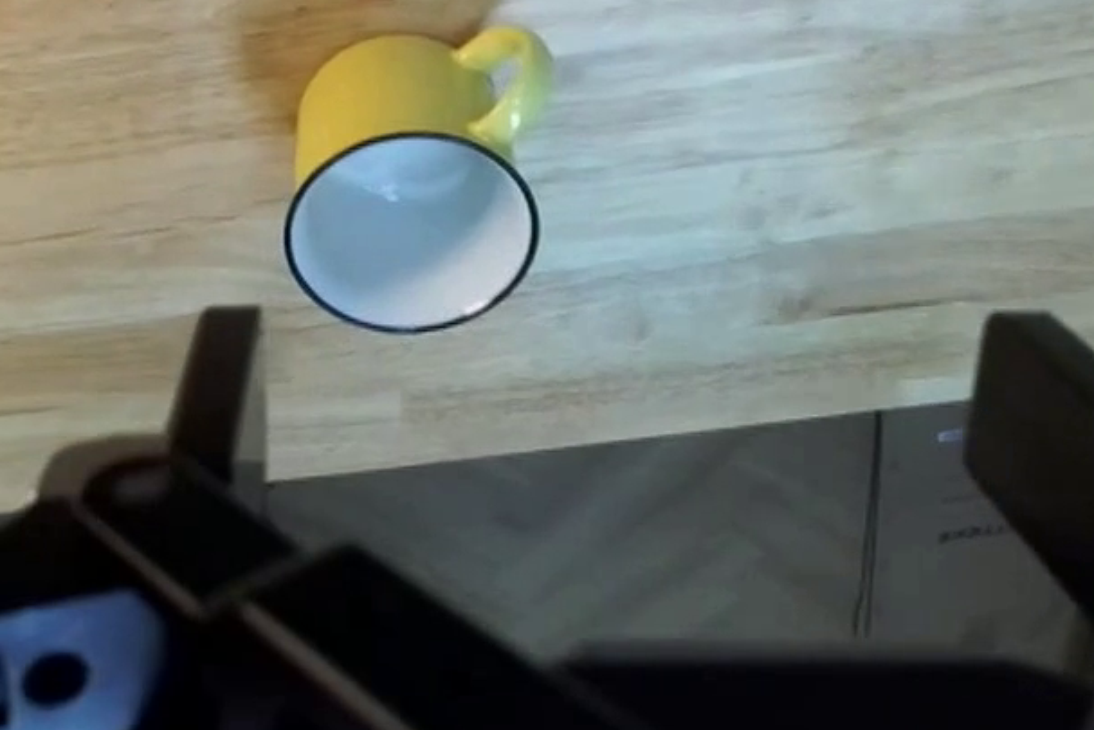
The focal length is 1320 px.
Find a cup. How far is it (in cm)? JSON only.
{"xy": [415, 211], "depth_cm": 56.2}
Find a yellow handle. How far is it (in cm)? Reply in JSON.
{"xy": [503, 44], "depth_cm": 51.1}
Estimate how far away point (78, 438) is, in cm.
67.4
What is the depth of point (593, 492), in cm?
192.1
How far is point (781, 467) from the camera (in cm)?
191.1
